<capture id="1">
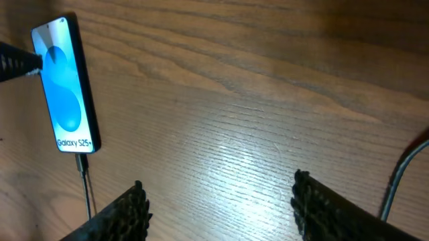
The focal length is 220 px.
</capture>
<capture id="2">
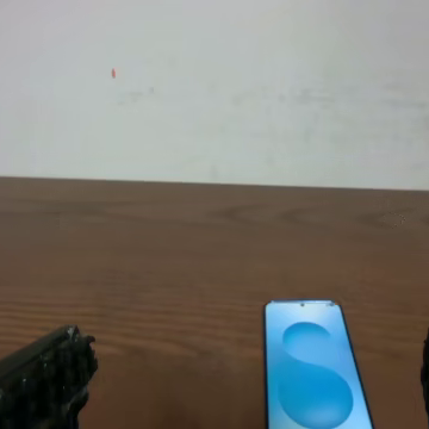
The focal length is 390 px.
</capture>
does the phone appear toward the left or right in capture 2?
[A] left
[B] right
B
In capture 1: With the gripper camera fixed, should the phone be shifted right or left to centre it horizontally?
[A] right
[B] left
A
